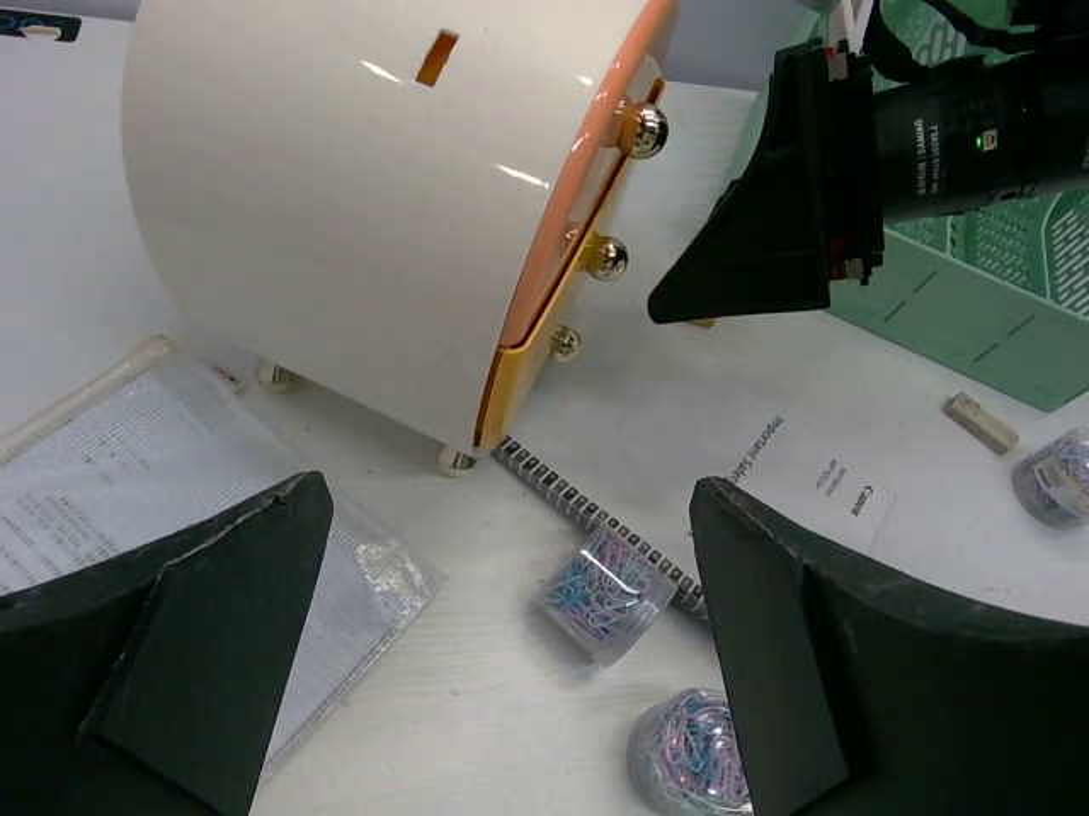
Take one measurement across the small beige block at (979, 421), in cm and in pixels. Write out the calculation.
Actual size: about 5.7 cm
Edges: (951, 399), (1013, 447)
Size in the image = sqrt((1013 - 951)^2 + (447 - 399)^2) = 78 px
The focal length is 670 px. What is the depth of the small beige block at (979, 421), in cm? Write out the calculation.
Distance from the camera = focal length * actual size / size in the image = 670 * 5.7 / 78 = 49.0 cm
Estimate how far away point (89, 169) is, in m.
0.47
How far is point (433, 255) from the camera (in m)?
0.23
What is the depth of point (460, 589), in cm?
37.8
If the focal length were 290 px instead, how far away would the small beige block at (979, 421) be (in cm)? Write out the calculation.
Distance from the camera = focal length * actual size / size in the image = 290 * 5.7 / 78 = 21.2 cm
